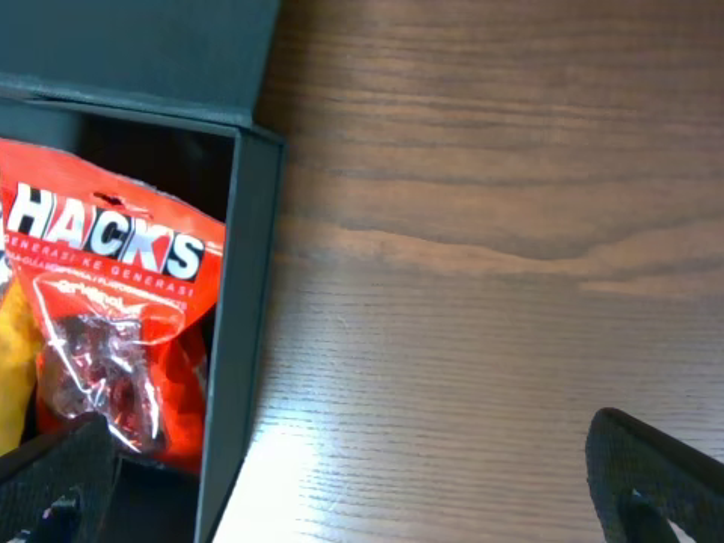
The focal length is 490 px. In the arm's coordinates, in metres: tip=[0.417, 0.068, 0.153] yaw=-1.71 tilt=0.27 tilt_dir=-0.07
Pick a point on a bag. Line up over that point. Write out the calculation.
Bag: at (113, 248)
Going straight down, the gripper lands at: (350, 287)
Error right in the picture ≈ -0.103 m
Error up in the picture ≈ 0.026 m
Picture right, in the arm's axes = (cos(yaw), sin(yaw)) = (cos(-1.71), sin(-1.71)) = (-0.139, -0.990)
Picture up, in the arm's axes = (-sin(yaw), cos(yaw)) = (0.990, -0.139)
Move = error right × picture right + error up × picture up = -0.103 × (-0.139, -0.990) + 0.026 × (0.990, -0.139) = (0.040, 0.098) m
New position = tip + move = (0.417, 0.068) + (0.040, 0.098) = (0.457, 0.166) m
Length of the move = √(0.040² + 0.098²) = 0.106 m
Lined up already (within 0.02 m)? 0.106 ≥ 0.02, so no
